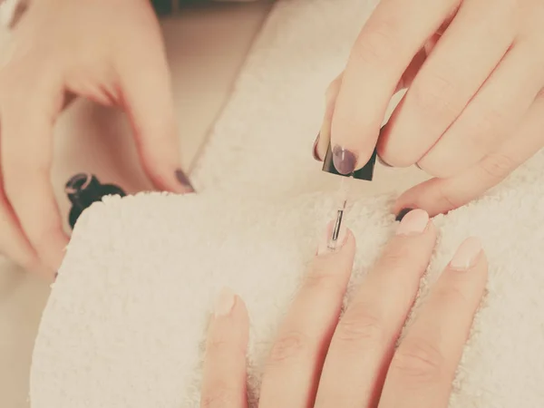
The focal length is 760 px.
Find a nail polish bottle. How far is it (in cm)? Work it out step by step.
Position in the image: (87, 194)
Edge pixels: (71, 201), (113, 184)
Apparent size = √((113 − 71)² + (201 − 184)²) = 45 px
Actual size ≈ 1.8 cm
Distance = focal length × actual size ÷ apparent size = 760 × 1.8 ÷ 45 = 30.4 cm
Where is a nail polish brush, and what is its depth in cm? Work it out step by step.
Position in the image: (344, 181)
Edge pixels: (334, 249), (350, 151)
Apparent size = √((350 − 334)² + (249 − 151)²) = 99 px
Actual size ≈ 3.2 cm
Distance = focal length × actual size ÷ apparent size = 760 × 3.2 ÷ 99 = 24.6 cm
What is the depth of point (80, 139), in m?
0.357
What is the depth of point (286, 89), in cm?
35.4
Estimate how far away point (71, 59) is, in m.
0.325
